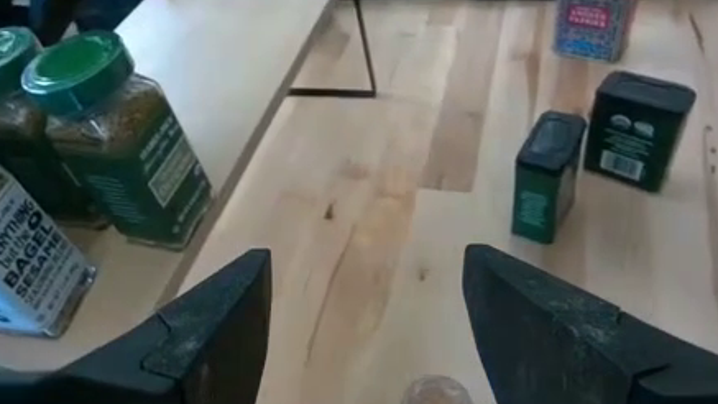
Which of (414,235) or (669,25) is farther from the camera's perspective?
(669,25)

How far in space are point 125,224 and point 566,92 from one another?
0.425 meters

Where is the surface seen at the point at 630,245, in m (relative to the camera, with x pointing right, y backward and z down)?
(0.196, -0.404, 0.031)

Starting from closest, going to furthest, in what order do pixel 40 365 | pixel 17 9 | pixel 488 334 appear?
1. pixel 488 334
2. pixel 40 365
3. pixel 17 9

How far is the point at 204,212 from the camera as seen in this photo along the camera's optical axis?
0.924ft

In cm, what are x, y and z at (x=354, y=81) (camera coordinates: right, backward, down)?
(-0.6, -59.3, -13.6)

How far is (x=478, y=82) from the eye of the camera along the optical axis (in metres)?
0.553

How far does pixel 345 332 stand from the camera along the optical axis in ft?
1.288

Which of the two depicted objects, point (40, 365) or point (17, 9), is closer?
point (40, 365)

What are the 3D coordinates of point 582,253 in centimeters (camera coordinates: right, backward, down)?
(16.2, -40.5, 3.7)

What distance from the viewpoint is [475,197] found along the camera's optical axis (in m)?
0.456

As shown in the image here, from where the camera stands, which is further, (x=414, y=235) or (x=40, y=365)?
(x=414, y=235)

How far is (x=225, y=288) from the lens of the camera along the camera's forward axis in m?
0.083

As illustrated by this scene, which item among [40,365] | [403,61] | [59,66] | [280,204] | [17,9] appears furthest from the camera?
[403,61]

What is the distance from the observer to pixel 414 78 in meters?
0.579

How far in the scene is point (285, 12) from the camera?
0.422 meters

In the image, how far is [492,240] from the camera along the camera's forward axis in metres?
0.425

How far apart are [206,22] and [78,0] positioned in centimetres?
13.8

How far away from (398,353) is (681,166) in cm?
27.3

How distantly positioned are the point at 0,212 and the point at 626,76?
0.404 m

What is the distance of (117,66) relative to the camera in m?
0.207

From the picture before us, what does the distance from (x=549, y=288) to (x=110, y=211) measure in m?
0.229
